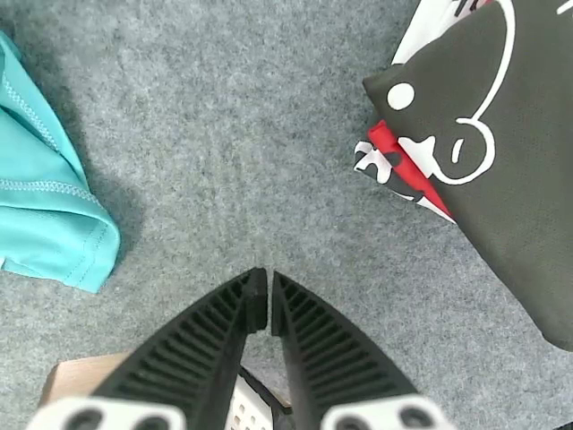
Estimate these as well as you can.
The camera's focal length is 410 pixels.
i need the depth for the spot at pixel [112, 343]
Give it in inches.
10.1 inches

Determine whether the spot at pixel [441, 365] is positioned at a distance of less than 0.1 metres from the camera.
nope

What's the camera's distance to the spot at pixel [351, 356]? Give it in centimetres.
9.3 centimetres

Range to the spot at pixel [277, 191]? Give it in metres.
0.238 metres

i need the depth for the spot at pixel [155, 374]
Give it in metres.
0.086 metres

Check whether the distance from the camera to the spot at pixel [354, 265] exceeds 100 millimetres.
yep

